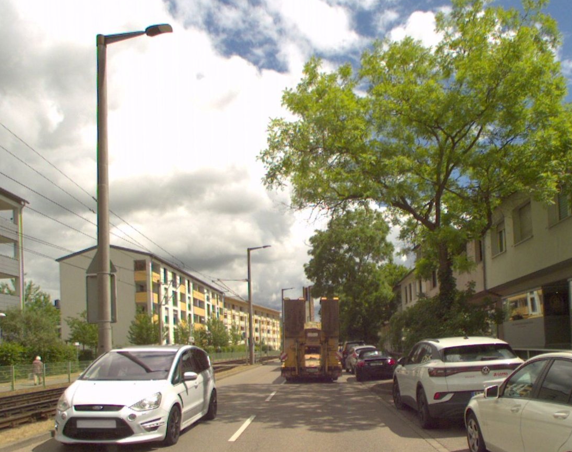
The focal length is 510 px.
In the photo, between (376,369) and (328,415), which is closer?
(328,415)

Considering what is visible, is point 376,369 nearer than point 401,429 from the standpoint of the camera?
No

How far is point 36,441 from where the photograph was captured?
796 centimetres

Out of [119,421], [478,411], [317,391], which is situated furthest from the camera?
[317,391]

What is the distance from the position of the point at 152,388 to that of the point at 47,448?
1846 millimetres

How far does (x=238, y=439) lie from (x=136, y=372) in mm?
2485

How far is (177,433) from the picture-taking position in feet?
25.4

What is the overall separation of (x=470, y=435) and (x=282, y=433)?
10.8 feet

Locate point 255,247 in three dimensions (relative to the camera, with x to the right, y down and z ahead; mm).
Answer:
(-2481, 1859, 42764)

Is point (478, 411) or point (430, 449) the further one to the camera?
point (430, 449)

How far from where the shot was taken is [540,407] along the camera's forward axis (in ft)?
14.3

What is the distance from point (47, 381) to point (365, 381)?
605 inches

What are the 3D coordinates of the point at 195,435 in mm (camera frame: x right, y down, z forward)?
(-1581, 3523, 8274)

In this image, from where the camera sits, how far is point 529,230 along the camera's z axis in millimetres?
18245

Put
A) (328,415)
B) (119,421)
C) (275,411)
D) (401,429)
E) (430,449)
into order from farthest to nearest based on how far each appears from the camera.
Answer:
(275,411) > (328,415) > (401,429) > (119,421) > (430,449)

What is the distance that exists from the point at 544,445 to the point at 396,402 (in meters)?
7.67

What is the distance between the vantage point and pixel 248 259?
42.6 meters

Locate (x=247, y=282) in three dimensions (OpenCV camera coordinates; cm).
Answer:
(-315, 464, 4199)

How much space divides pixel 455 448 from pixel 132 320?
6246 centimetres

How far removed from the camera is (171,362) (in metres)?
9.28

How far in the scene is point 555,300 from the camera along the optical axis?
17.4m

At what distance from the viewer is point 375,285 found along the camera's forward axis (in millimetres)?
43921

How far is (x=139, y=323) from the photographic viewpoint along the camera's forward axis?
184 feet
